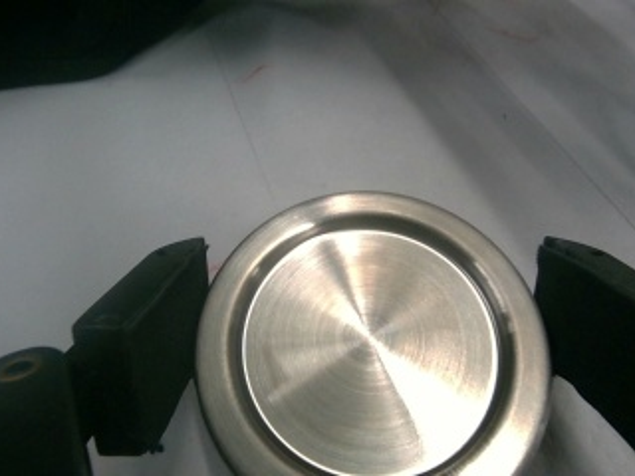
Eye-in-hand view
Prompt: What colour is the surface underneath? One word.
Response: White.

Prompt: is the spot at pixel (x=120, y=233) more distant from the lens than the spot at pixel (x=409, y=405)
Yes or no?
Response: Yes.

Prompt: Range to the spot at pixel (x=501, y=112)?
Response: 14.4 centimetres.

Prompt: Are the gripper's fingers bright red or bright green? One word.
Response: Black.

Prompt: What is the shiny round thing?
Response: It looks like a round metal lid or cap with a brushed finish.

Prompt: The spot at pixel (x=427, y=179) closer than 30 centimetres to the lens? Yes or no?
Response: Yes.

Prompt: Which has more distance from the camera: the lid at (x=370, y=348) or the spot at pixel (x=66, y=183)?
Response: The spot at pixel (x=66, y=183).

